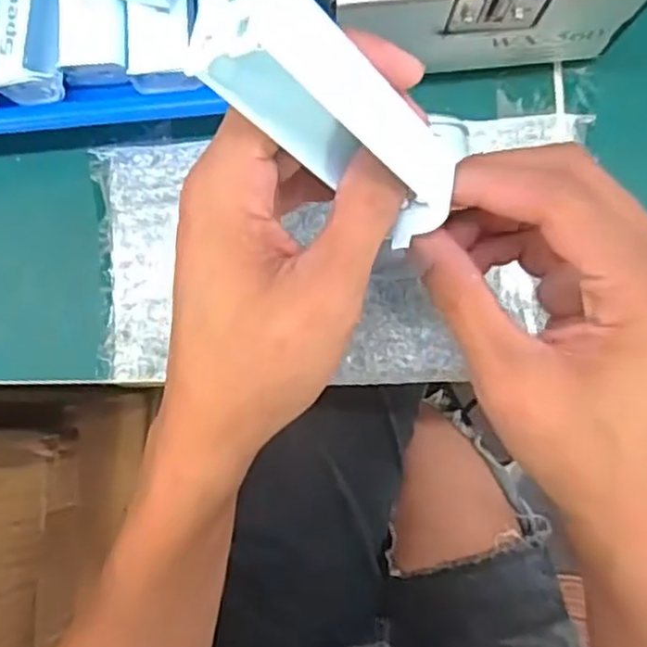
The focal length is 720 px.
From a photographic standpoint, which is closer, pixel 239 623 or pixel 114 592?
pixel 114 592

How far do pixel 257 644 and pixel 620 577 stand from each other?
246mm

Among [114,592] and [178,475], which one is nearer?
[178,475]

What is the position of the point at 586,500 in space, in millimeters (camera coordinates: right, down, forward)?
(88, 61, 264)

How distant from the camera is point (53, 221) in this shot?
35.6cm

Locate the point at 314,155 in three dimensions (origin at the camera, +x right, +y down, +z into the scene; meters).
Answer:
(-0.004, -0.054, 0.233)

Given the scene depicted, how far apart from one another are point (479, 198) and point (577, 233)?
0.032 meters

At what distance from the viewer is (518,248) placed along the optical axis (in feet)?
0.937

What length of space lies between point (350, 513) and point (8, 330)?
23.8 cm

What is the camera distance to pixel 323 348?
23.4 centimetres

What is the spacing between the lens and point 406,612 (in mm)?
492

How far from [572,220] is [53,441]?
0.502m

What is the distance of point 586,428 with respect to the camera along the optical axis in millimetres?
250

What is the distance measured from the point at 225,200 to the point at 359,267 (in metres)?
0.048

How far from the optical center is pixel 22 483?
379mm

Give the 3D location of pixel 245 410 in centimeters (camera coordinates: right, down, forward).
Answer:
(-2.7, 2.8, 23.3)

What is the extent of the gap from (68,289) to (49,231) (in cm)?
3.4

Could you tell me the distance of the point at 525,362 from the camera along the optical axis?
24.9 cm

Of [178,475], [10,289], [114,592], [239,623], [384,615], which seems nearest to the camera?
[178,475]

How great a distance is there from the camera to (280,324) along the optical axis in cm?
22.7

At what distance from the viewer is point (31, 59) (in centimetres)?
32.4

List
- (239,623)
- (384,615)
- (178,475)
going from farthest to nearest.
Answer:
1. (384,615)
2. (239,623)
3. (178,475)
